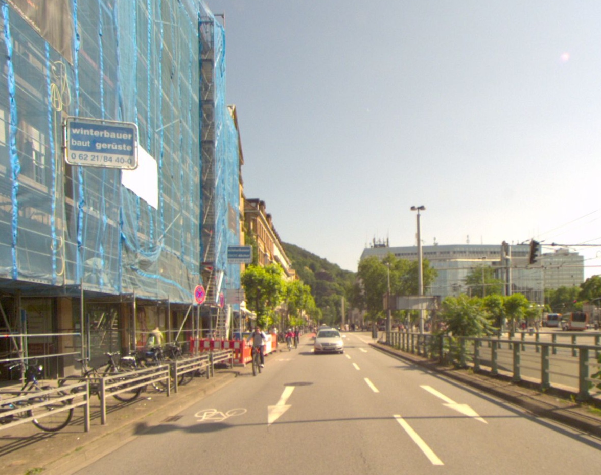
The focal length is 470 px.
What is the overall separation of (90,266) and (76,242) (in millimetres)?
1871

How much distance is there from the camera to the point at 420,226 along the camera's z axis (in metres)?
44.3

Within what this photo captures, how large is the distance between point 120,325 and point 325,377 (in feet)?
29.2

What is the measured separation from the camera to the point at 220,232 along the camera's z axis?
24427 mm

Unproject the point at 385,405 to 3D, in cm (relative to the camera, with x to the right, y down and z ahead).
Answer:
(187, 366, 964)

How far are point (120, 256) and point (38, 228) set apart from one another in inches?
267

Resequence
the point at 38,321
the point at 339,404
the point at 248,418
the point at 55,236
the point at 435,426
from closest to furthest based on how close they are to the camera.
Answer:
the point at 435,426 < the point at 248,418 < the point at 339,404 < the point at 55,236 < the point at 38,321

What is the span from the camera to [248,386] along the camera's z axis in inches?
521

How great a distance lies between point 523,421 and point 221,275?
837 inches

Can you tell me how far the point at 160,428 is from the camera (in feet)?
26.2

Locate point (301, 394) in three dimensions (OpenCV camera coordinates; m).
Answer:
(0.03, 3.98, 11.28)

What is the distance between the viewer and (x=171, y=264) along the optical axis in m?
18.8

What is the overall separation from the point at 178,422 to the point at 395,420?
4142 mm

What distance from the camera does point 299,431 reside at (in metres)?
7.16

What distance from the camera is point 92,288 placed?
12.6 metres

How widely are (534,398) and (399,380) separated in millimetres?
5277

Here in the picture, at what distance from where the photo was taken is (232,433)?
728 cm

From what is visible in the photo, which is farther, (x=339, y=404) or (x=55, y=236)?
(x=55, y=236)

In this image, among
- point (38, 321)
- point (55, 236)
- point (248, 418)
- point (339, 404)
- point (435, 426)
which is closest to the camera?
point (435, 426)

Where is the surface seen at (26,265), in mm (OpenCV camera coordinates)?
(-5638, 652, 9952)

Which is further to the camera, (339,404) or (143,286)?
(143,286)

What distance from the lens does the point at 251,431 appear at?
24.1ft

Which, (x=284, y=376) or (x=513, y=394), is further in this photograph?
(x=284, y=376)
